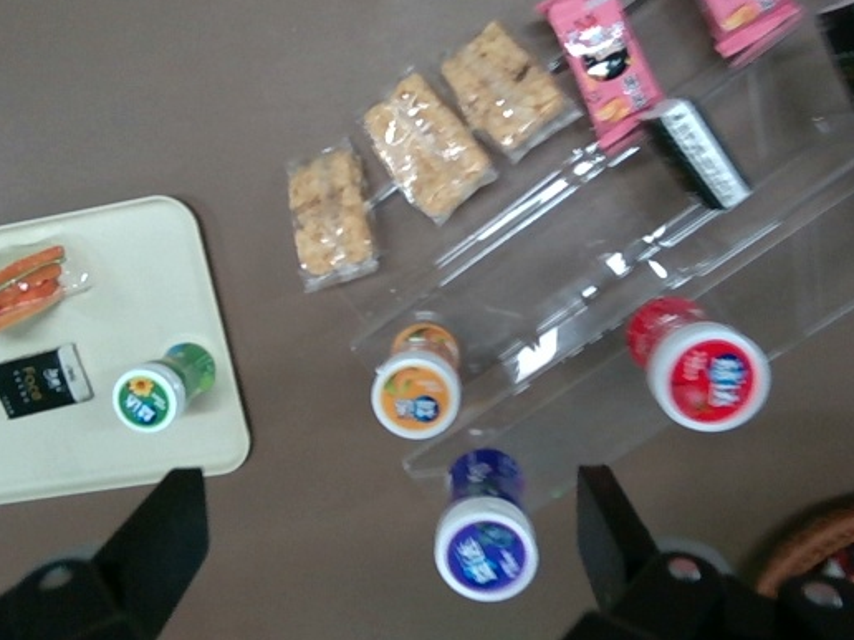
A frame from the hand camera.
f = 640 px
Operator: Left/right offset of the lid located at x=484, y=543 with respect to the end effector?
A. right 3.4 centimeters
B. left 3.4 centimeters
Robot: A.
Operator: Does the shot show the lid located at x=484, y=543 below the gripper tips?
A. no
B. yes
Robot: B.
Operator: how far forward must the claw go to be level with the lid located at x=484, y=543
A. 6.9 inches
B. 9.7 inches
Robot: A.
